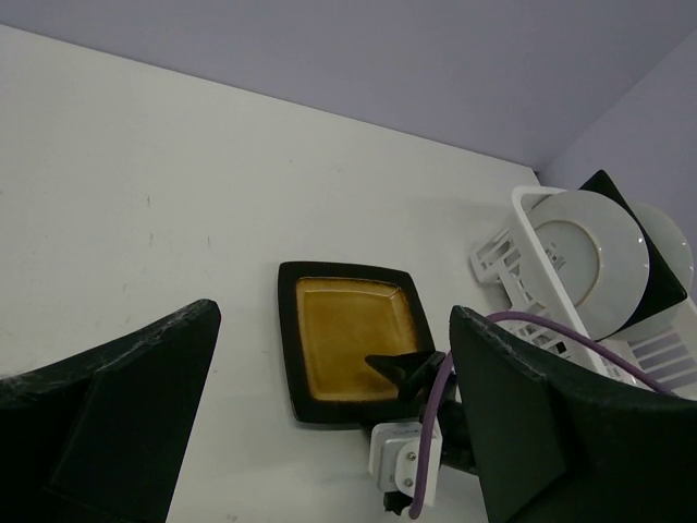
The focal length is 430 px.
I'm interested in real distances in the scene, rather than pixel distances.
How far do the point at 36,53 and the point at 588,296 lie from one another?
79.0 centimetres

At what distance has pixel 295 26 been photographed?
2.070ft

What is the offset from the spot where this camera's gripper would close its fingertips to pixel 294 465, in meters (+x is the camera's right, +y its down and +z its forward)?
(-0.047, 0.180, 0.269)

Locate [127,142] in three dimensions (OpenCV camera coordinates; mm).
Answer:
(-283, -158, 545)

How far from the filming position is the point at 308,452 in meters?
0.431

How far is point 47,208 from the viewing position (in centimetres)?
45.2

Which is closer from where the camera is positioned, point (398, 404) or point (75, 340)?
point (75, 340)

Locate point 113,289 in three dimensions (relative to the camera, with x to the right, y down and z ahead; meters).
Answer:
(-0.241, 0.024, 0.437)

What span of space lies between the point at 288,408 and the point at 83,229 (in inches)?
11.50

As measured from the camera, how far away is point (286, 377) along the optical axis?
0.441 m

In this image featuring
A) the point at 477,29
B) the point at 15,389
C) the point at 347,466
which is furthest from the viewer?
the point at 477,29

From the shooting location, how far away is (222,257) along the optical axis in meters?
0.511

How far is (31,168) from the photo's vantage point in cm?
47.0

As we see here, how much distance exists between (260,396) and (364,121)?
0.553m

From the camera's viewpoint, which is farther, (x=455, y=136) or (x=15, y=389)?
(x=455, y=136)

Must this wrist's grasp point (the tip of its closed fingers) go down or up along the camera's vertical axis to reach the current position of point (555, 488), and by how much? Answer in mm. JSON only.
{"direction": "down", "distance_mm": 22}

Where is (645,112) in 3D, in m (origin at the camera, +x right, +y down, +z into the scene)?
(0.571, -0.294, 0.814)

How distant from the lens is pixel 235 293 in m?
0.493

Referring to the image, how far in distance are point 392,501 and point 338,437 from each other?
0.509ft

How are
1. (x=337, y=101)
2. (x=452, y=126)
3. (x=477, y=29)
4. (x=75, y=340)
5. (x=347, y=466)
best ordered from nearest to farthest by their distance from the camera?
1. (x=75, y=340)
2. (x=347, y=466)
3. (x=477, y=29)
4. (x=337, y=101)
5. (x=452, y=126)

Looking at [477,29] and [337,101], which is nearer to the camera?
[477,29]

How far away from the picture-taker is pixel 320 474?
425mm

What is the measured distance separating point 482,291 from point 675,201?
410mm

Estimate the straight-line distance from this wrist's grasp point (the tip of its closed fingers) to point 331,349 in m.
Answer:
0.359

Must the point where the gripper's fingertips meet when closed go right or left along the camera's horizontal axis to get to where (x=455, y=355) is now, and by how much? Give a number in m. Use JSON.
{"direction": "right", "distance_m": 0.041}

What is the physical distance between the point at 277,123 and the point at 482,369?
0.649 meters

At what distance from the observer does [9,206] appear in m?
0.437
